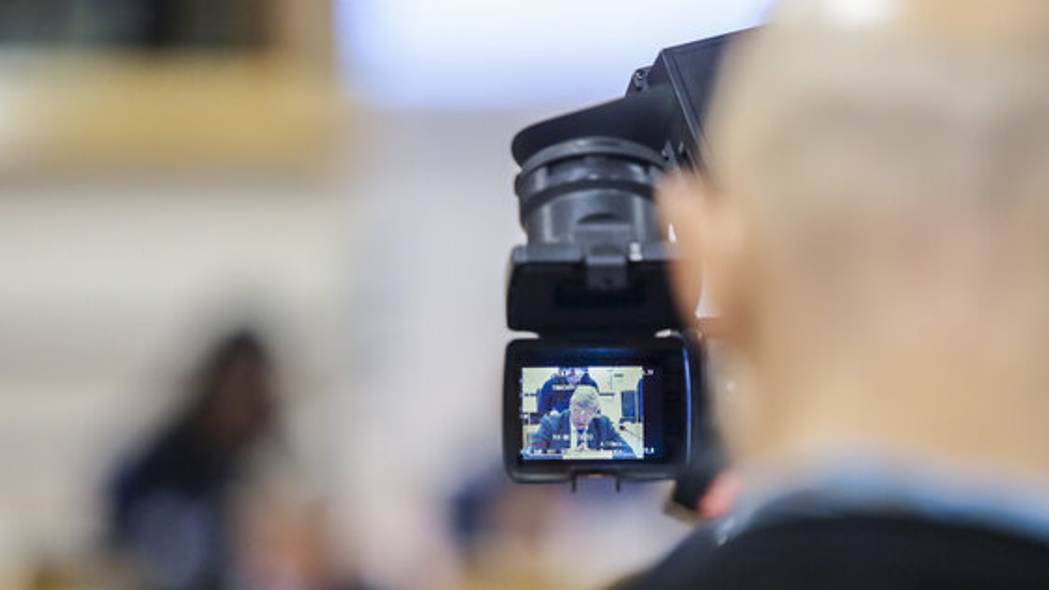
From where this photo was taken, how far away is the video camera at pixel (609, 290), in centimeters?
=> About 134.8 centimeters
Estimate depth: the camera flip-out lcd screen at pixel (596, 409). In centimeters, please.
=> About 137.5 centimeters
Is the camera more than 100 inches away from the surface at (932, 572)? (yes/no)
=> No
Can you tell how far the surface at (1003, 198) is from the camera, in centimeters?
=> About 122.1 centimeters
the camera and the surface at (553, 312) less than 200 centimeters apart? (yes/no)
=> Yes
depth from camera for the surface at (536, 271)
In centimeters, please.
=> About 132.8 centimeters
